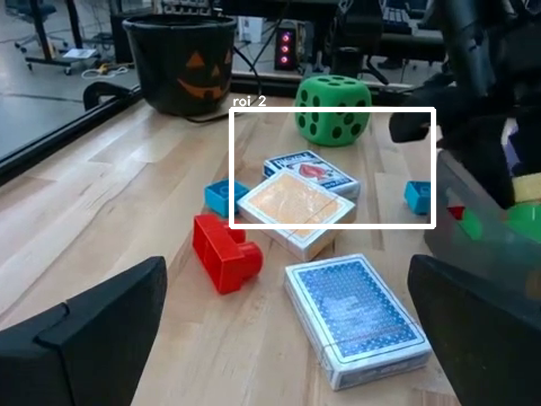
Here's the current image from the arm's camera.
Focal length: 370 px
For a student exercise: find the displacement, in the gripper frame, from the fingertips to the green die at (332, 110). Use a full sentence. In the tool frame, the green die at (332, 110) is offset from the fingertips by 8.7 cm to the right, 1.0 cm up and 40.4 cm forward.
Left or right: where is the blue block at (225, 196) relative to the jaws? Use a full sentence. Relative to the gripper, the blue block at (225, 196) is on the left.
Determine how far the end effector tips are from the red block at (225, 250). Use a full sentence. From the fingertips, the distance to the red block at (225, 250) comes to 17.0 cm.
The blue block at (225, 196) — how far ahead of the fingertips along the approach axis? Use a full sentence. Along the gripper's pointing direction, the blue block at (225, 196) lies ahead of the fingertips by 24.2 cm.
